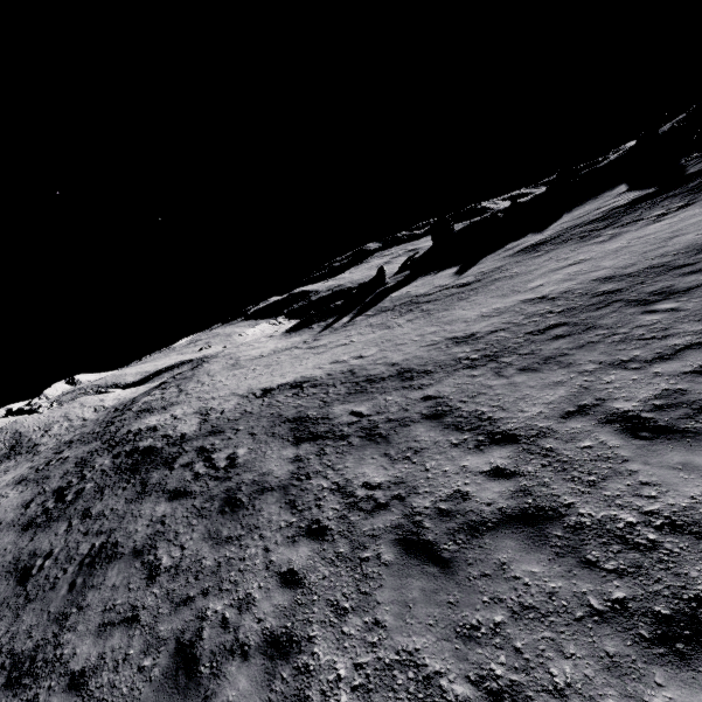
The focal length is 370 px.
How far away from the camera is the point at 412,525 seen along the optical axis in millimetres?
6351

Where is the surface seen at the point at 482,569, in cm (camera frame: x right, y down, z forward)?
(179, 297, 504)

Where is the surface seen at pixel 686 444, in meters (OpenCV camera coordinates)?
(4.85, 1.36, 5.40)

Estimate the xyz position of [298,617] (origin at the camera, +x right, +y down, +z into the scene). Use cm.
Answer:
(-81, 411, 570)

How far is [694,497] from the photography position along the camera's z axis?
4621mm

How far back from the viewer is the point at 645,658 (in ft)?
11.4

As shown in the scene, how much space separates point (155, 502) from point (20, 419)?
40.6 metres

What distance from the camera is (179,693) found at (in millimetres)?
5404

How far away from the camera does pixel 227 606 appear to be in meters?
6.52

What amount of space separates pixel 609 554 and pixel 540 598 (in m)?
0.99

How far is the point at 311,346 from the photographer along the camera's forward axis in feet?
87.6

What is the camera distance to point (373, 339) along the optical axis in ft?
68.9

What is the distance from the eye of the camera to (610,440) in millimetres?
6114

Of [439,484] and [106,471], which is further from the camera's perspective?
[106,471]

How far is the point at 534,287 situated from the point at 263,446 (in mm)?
13581

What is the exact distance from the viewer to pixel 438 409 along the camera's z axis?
9.69m

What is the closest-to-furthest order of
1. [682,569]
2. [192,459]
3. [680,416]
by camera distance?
1. [682,569]
2. [680,416]
3. [192,459]

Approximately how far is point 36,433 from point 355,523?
134ft

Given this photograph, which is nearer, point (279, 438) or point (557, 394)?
point (557, 394)

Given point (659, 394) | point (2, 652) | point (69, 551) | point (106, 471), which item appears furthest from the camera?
point (106, 471)

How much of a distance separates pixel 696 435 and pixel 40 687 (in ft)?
38.6

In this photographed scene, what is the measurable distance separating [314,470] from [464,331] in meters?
8.98

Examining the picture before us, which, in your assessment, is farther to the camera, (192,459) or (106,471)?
(106,471)
